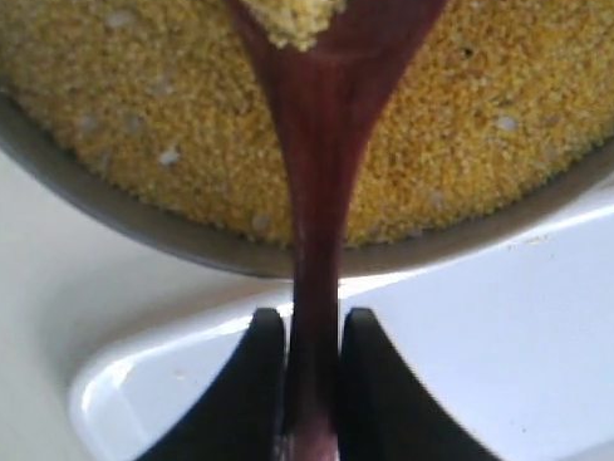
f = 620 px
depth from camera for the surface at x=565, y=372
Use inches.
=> Somewhere near 11.3 in.
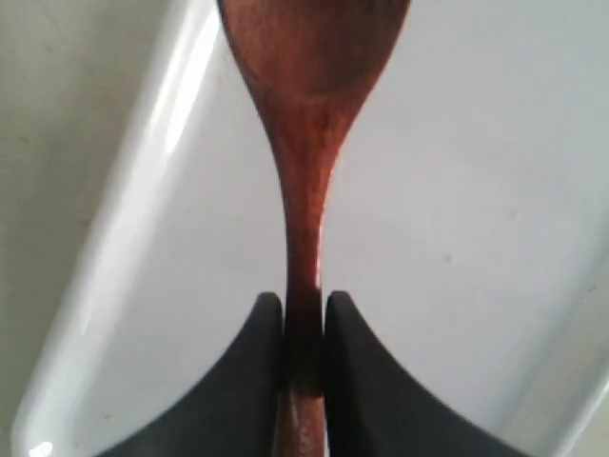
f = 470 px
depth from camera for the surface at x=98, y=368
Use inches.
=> Somewhere near 7.2 in.
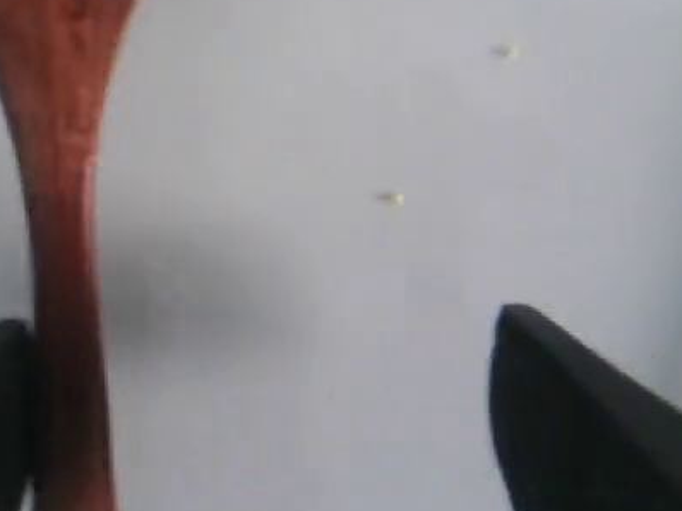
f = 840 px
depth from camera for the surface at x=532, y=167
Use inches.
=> Somewhere near 5.6 in.
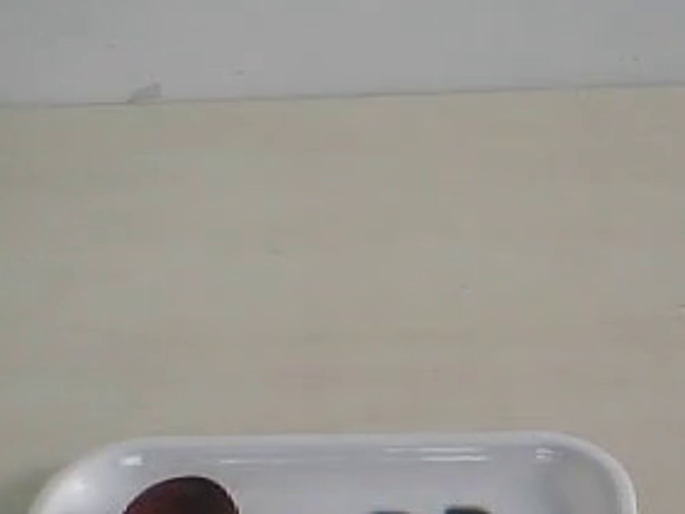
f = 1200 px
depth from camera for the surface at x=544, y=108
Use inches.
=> Somewhere near 26.3 in.
